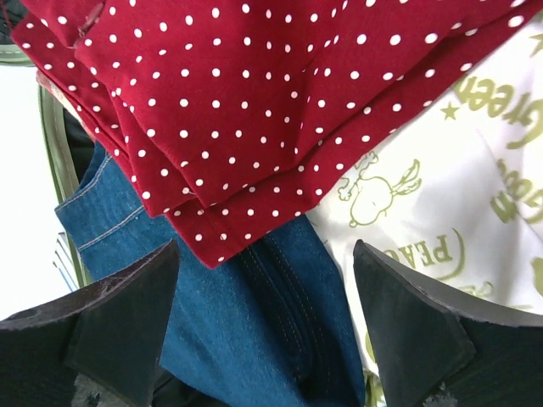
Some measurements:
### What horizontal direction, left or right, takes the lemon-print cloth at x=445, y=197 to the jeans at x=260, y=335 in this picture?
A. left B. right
A.

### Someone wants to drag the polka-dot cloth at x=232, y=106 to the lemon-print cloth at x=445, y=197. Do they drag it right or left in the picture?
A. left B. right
B.

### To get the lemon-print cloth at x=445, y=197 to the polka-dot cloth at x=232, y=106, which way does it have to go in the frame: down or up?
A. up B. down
A.

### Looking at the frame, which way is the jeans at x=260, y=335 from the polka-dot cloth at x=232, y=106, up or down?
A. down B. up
A.

